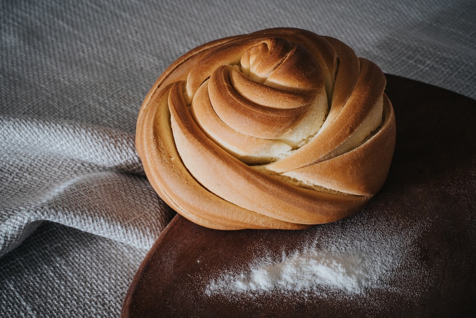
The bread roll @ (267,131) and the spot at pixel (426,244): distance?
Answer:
117 mm
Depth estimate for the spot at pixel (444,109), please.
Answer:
438 mm
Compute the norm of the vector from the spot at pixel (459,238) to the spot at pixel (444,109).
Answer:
115 mm
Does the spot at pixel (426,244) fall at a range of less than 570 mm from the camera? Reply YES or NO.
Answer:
YES
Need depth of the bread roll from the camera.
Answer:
336 mm
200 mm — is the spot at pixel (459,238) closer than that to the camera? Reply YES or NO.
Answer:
NO
